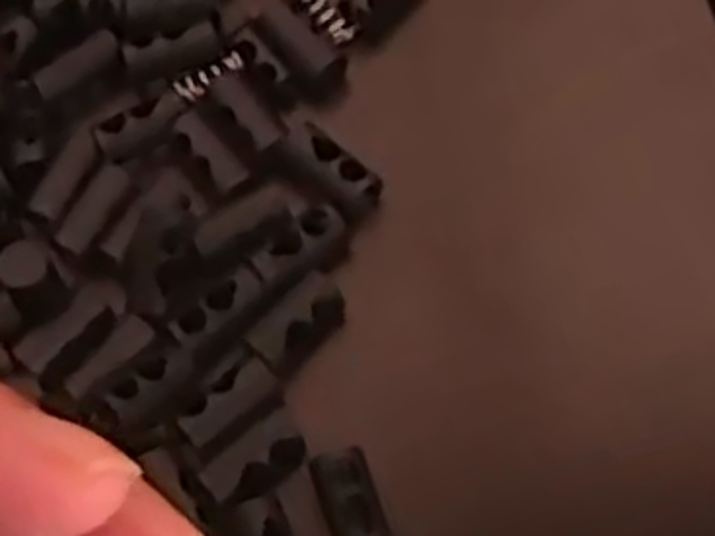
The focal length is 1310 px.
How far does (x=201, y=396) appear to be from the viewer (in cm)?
21.8

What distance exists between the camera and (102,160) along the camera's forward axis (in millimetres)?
235

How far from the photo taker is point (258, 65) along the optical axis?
245 mm

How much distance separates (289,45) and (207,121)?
0.072 ft

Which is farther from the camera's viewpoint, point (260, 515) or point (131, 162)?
point (131, 162)

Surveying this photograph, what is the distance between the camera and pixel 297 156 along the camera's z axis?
0.23 m

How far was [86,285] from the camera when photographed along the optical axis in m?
0.23

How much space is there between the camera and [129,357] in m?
0.22

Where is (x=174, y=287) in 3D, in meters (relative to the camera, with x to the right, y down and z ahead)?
(-0.032, 0.003, 0.227)

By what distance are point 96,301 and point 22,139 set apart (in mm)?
36

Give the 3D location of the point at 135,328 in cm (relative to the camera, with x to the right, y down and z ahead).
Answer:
(-3.8, 1.0, 22.4)

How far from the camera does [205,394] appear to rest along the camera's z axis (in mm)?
219

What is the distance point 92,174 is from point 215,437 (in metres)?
0.05

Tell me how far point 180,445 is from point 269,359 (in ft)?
0.07

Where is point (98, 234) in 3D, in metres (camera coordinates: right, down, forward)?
(-0.046, -0.006, 0.230)

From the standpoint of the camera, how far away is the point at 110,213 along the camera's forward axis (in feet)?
0.76

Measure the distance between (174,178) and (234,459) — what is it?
2.07 inches

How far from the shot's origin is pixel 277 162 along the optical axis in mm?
235
